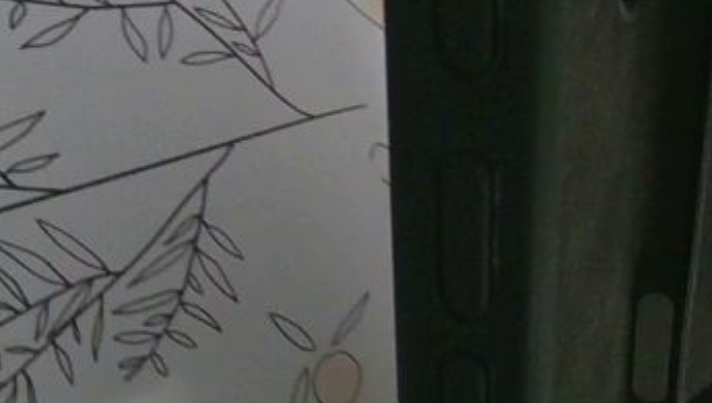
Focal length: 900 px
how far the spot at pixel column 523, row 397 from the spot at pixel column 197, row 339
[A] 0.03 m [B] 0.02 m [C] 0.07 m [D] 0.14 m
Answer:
C
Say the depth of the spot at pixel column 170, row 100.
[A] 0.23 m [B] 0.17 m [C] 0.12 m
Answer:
C
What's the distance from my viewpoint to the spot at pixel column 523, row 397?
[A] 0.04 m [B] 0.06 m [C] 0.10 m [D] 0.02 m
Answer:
B
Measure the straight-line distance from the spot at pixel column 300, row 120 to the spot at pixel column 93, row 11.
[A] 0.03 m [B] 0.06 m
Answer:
A
